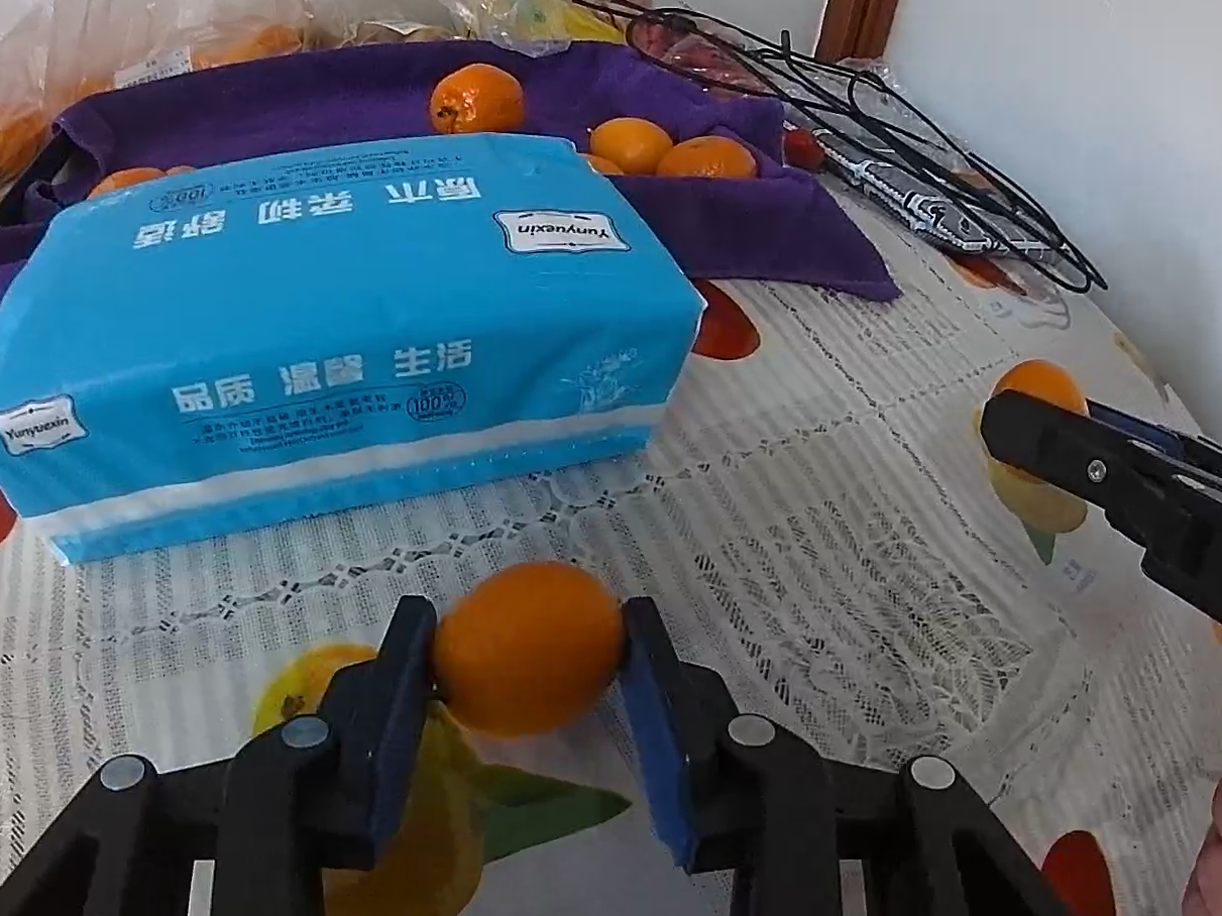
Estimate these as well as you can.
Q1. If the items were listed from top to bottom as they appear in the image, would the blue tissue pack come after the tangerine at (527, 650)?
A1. no

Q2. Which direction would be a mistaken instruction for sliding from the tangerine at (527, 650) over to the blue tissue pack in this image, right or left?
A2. right

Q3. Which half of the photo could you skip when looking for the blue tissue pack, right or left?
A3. right

